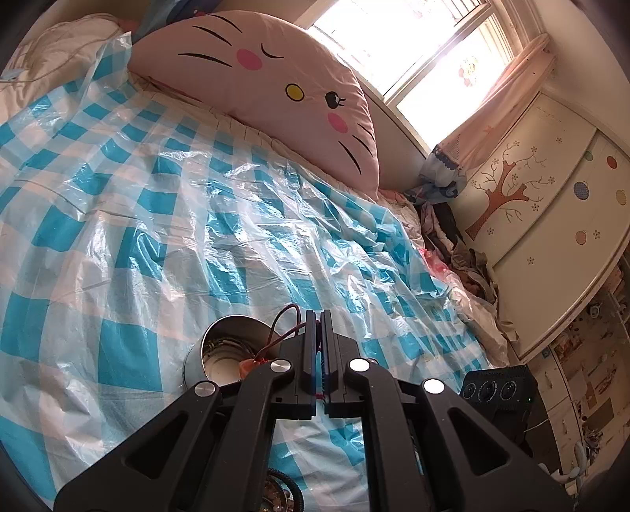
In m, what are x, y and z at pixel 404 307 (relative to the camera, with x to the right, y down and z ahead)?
(0.215, 0.120, 0.535)

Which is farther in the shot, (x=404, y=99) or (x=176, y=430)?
(x=404, y=99)

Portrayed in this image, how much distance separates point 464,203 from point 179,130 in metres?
1.798

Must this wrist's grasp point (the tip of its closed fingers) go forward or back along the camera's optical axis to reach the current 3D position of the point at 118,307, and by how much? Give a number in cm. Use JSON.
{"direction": "forward", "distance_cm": 2.7}

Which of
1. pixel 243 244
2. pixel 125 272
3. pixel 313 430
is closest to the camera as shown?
pixel 125 272

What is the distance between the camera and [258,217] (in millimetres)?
433

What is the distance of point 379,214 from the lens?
81.2 centimetres

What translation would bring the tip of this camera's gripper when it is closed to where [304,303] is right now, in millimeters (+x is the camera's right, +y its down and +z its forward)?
(-11, 30, 198)

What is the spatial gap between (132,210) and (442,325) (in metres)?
0.778

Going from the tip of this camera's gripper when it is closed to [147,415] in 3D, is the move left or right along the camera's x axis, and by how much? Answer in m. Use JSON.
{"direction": "left", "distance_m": 0.124}

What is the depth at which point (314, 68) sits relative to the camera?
66.4cm

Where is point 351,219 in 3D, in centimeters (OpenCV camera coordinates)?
(11.9, -11.5, 74.0)

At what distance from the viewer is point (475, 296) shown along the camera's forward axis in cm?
101.9

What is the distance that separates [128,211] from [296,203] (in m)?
0.399

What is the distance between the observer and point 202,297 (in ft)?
0.787

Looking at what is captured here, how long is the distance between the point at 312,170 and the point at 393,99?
0.810m

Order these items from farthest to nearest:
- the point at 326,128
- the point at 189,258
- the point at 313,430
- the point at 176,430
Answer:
1. the point at 326,128
2. the point at 189,258
3. the point at 313,430
4. the point at 176,430

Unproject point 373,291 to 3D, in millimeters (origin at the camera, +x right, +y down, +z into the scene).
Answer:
(121, 70, 477)

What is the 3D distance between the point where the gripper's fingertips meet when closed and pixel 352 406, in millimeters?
66

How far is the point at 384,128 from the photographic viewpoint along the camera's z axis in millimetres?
1113

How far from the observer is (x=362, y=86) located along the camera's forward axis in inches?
36.77

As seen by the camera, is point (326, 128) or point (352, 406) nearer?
point (352, 406)

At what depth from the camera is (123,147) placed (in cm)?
29.9

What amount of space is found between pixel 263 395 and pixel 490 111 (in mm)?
1701

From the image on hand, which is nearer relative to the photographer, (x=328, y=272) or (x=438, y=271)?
(x=328, y=272)

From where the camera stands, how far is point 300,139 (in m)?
0.770

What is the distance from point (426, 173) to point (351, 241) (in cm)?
98.8
